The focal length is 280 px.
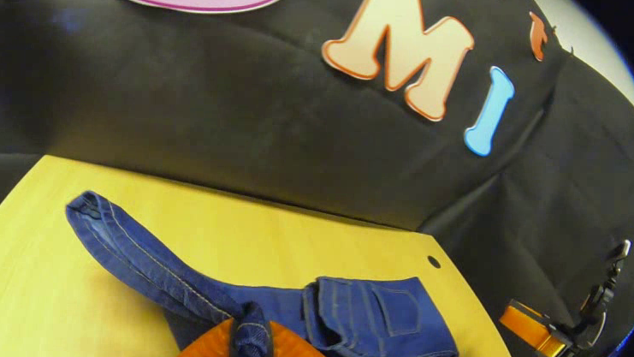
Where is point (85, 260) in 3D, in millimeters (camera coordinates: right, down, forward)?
(-286, 110, 236)

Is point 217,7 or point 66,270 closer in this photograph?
point 66,270

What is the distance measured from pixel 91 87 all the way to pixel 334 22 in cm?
37.9

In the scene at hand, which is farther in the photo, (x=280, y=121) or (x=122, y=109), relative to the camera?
(x=280, y=121)

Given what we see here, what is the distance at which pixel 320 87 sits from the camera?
42.4cm

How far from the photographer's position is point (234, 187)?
502mm

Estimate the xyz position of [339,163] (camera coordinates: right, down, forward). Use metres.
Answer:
(0.045, -0.035, 0.543)

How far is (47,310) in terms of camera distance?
148mm

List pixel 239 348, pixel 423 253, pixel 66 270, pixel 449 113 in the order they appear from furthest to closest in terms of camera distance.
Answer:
1. pixel 423 253
2. pixel 449 113
3. pixel 66 270
4. pixel 239 348

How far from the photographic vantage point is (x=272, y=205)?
1.869ft

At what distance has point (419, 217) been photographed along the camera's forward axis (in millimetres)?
801

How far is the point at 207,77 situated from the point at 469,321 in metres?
0.82

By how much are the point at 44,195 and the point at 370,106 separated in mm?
578

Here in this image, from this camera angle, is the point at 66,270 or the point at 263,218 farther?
the point at 263,218

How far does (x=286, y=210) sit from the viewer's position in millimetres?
580

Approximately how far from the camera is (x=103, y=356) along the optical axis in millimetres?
151

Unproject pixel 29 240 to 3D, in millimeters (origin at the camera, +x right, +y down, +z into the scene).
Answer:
(-366, 78, 197)

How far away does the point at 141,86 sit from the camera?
1.050 ft

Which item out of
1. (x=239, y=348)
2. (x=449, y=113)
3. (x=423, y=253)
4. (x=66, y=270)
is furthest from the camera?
(x=423, y=253)

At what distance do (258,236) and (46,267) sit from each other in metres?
0.35

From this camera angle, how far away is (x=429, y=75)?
0.48 metres

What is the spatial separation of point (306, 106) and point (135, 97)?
0.27 m

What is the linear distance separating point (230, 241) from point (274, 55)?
0.34 metres
